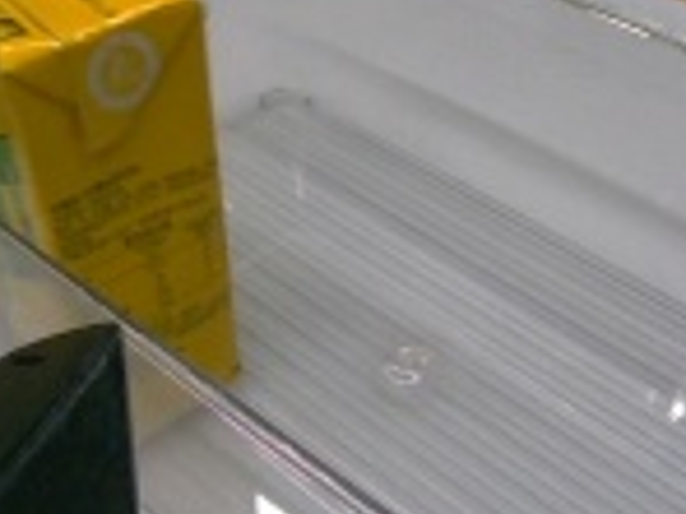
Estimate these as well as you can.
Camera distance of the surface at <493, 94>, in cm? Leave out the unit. 33.0
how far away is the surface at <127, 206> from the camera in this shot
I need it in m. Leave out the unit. 0.203
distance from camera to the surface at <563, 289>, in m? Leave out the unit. 0.296
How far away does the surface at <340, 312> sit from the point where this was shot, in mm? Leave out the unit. 290
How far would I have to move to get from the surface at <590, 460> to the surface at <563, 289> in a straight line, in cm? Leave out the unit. 6.3
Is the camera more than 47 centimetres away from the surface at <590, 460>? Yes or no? No.
